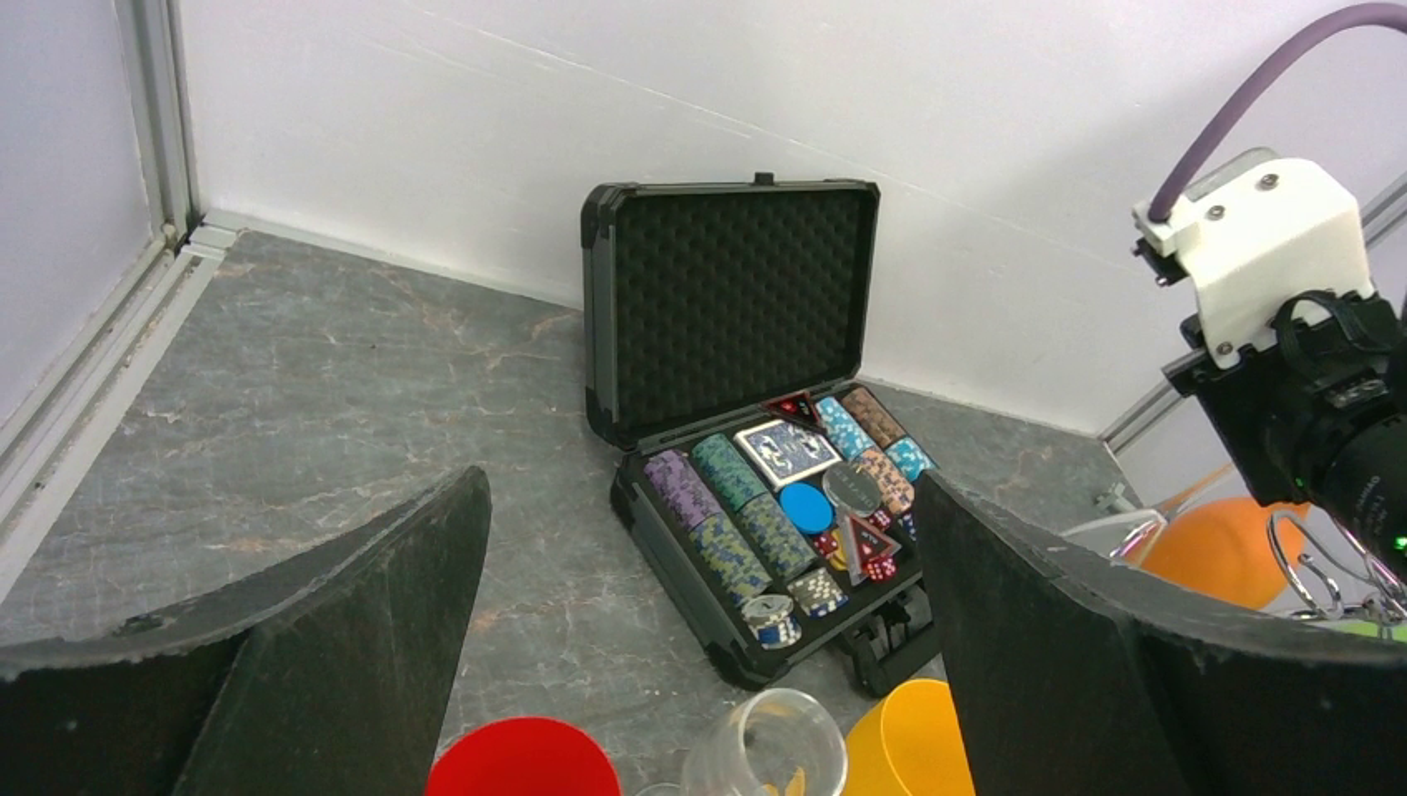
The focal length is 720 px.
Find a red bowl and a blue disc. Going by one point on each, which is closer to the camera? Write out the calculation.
Red bowl: at (525, 755), depth ≈ 32.5 cm
Blue disc: at (808, 509), depth ≈ 62.2 cm
Depths: 32.5 < 62.2
Closer: red bowl
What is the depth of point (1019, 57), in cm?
66.5
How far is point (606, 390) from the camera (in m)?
0.574
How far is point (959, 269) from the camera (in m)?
0.829
